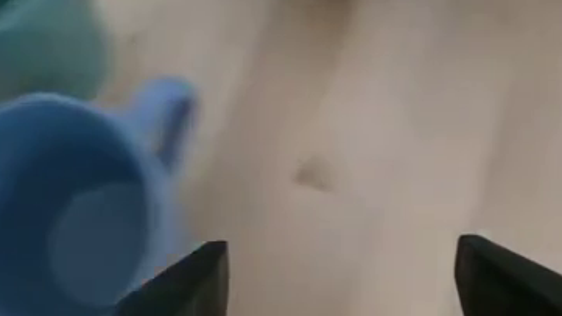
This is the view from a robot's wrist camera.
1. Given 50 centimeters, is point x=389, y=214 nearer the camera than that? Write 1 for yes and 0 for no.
1
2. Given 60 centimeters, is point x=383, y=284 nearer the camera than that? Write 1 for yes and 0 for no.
1
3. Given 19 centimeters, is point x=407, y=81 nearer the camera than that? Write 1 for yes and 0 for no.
0
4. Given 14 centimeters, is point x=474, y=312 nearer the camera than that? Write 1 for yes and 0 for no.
1
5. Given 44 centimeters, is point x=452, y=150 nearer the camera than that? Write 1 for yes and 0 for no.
1
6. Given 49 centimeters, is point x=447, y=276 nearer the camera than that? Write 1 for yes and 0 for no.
1
